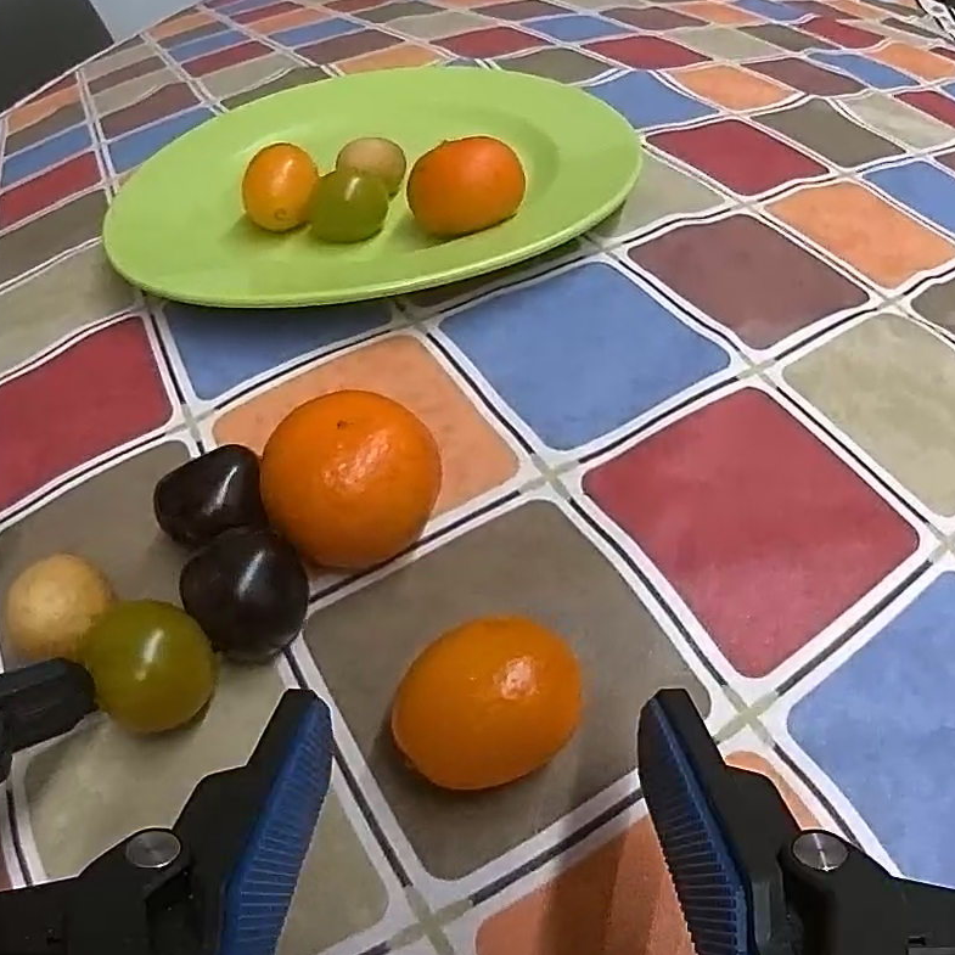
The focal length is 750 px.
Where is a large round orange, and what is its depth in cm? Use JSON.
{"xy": [348, 475], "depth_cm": 15.3}
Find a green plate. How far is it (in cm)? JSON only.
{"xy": [179, 234], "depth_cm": 26.6}
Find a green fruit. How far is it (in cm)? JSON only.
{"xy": [152, 662], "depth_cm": 13.6}
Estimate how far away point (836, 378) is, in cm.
20.8
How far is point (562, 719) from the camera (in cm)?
12.7
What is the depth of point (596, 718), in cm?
14.7
